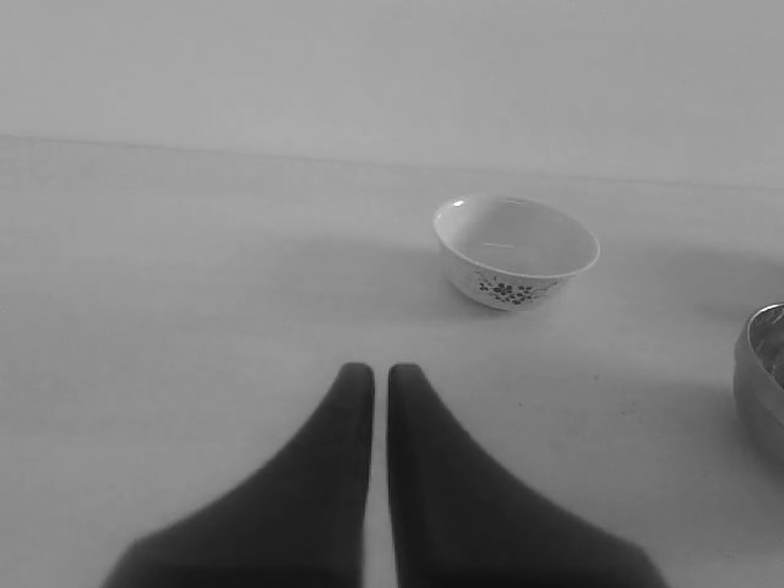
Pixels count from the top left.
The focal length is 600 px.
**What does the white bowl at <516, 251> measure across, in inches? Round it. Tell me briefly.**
Around 4 inches across.

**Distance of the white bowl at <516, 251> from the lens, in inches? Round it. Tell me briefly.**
It's about 20 inches away.

